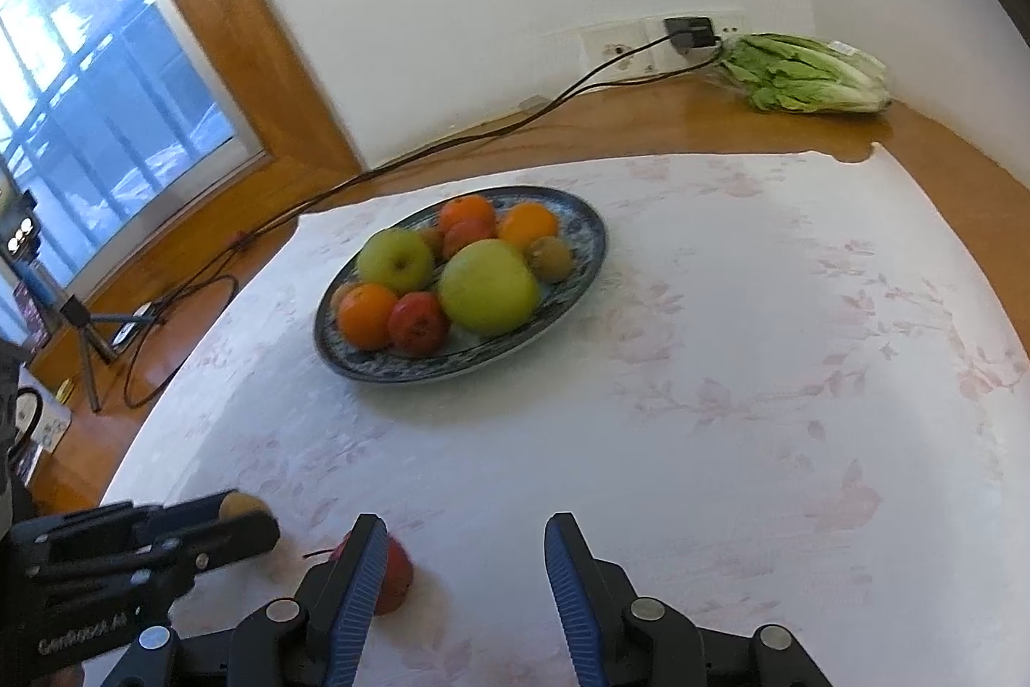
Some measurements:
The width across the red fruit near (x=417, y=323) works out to 2.7cm.
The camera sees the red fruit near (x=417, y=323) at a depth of 19.9cm.
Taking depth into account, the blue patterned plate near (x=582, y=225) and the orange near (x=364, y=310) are 12.8cm apart.
